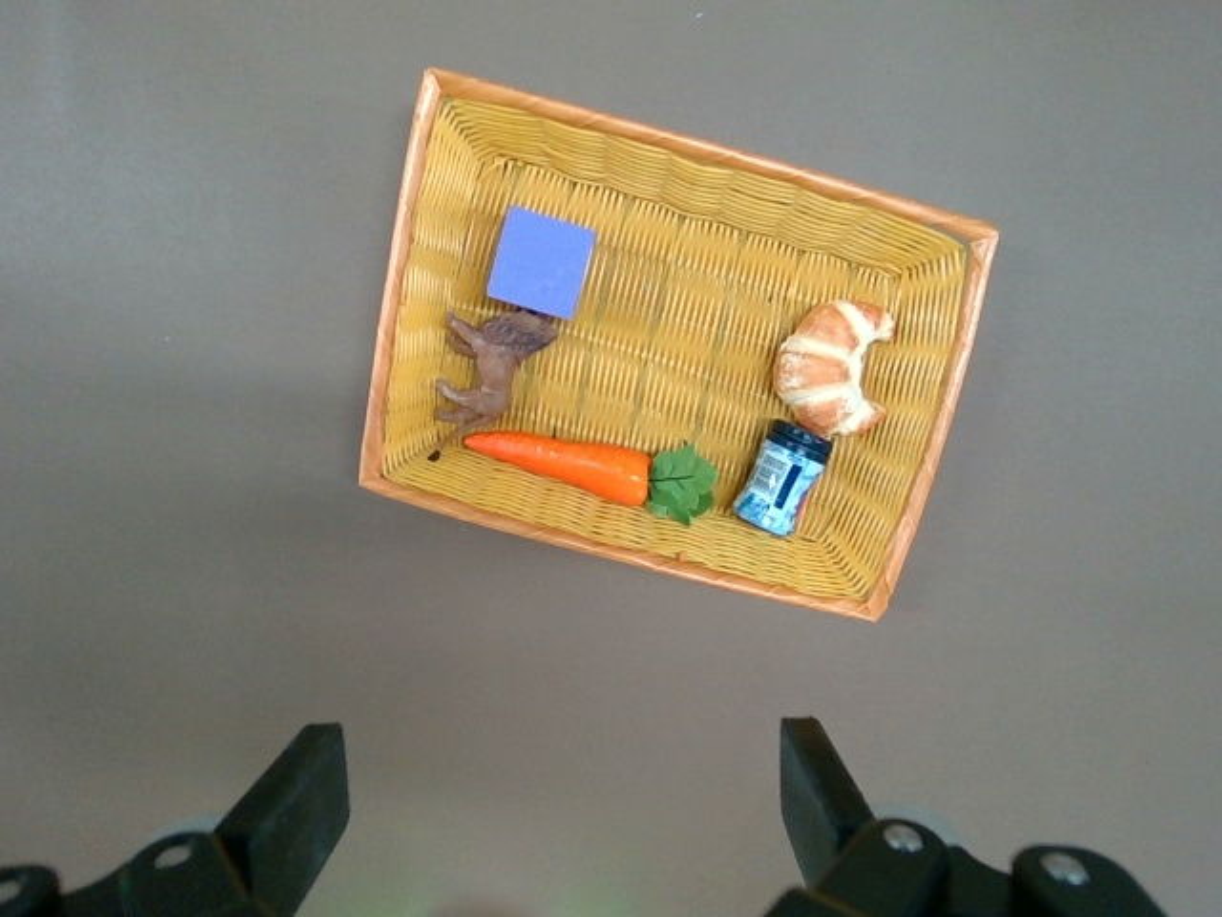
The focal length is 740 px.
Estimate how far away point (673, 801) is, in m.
0.624
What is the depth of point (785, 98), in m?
0.529
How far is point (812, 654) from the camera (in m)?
0.602
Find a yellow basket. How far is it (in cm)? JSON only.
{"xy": [722, 243], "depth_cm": 54.3}
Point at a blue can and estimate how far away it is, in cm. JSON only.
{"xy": [791, 463], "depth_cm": 52.9}
